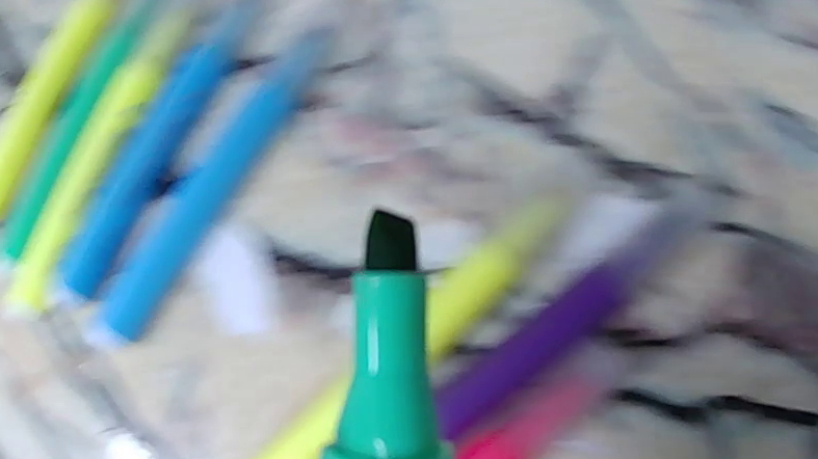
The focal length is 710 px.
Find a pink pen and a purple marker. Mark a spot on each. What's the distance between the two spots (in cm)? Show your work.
Pink pen: at (508, 448), depth ≈ 16.5 cm
Purple marker: at (605, 286), depth ≈ 17.1 cm
Offset in the image plane ≈ 4.7 cm
Depth offset = 17.1 − 16.5 = 0.6 cm
Straight-line distance = √(offset in the image plane² + depth offset²) = √(4.7² + 0.6²) = 4.7 cm
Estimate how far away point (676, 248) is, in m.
0.180
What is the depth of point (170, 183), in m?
0.221
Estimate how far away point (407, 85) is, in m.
0.213
